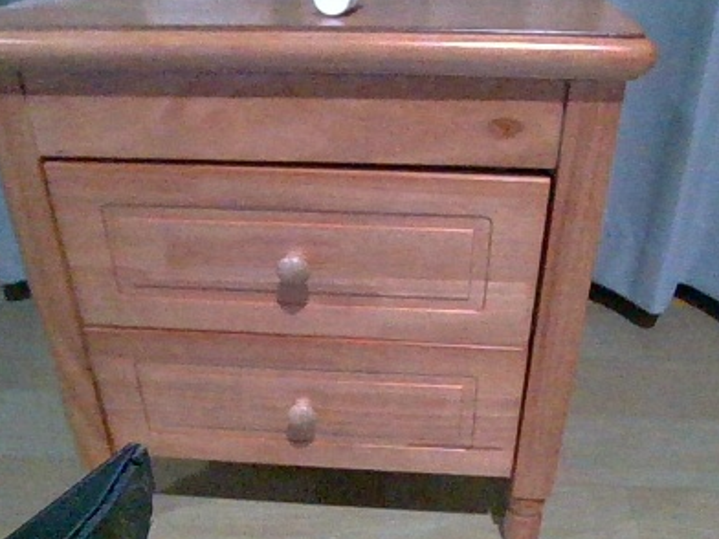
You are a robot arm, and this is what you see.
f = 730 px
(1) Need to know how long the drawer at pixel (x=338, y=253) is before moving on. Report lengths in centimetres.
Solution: 36.4 centimeters
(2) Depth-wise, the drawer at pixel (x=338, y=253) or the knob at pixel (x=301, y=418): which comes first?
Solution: the drawer
